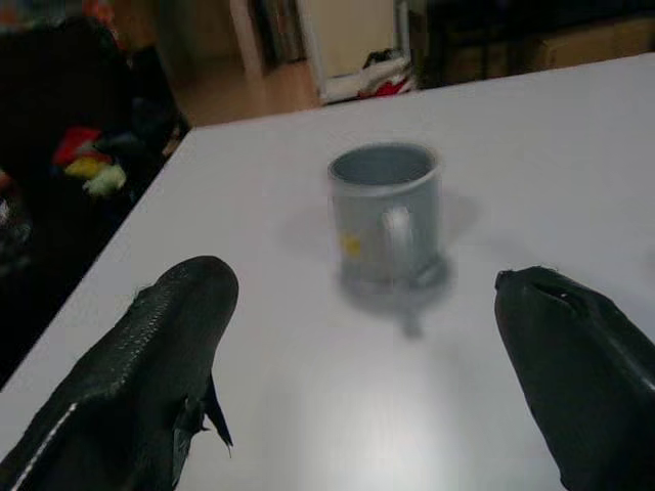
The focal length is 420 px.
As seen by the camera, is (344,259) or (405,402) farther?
(344,259)

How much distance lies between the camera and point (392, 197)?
0.274 m

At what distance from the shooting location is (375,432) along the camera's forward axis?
0.232m

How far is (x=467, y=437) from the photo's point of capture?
8.76 inches

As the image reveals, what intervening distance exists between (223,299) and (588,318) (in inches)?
2.83

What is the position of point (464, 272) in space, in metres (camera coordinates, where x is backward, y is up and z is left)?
(-0.324, -0.019, -0.102)

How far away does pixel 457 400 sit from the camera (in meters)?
0.240

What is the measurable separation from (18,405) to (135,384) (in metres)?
0.301

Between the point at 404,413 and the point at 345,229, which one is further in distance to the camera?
the point at 345,229

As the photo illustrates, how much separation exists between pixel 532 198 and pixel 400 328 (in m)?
0.198

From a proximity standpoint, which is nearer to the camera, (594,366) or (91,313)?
(594,366)

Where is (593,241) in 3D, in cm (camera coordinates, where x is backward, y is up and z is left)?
(-33.0, 0.5, -20.6)

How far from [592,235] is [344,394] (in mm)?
238

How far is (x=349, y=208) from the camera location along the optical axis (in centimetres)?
29.3

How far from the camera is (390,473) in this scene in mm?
214

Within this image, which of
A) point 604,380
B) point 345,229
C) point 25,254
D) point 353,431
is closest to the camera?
point 604,380

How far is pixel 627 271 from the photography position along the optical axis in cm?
30.0

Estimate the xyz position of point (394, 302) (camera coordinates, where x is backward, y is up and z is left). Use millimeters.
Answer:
(-308, -40, -46)

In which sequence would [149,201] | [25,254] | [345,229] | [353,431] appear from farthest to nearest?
[25,254]
[149,201]
[345,229]
[353,431]

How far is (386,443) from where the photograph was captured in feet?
0.742

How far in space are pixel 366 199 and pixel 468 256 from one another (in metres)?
0.111

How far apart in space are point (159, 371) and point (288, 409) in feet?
0.656

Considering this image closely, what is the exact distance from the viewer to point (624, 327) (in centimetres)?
6.9
